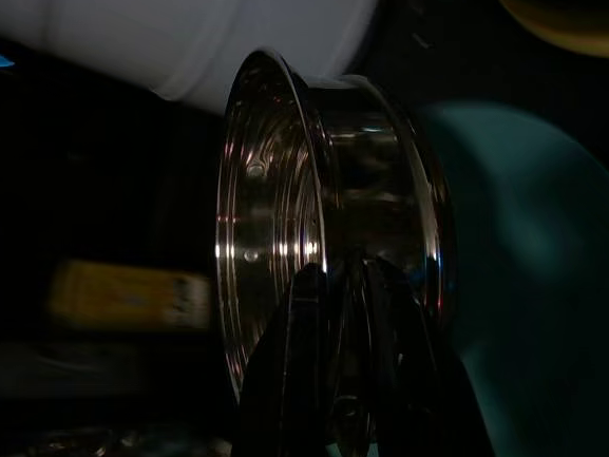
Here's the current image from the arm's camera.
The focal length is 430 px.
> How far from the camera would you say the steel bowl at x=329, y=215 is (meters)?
0.106 meters from the camera.
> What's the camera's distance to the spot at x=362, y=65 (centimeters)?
Somewhere near 34.2 centimeters.
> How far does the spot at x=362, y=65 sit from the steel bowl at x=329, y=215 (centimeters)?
It's about 27.2 centimeters.
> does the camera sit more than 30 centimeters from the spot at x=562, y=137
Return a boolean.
False
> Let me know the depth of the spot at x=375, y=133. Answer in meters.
Roughly 0.124 meters.
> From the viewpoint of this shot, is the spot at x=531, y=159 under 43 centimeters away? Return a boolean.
True
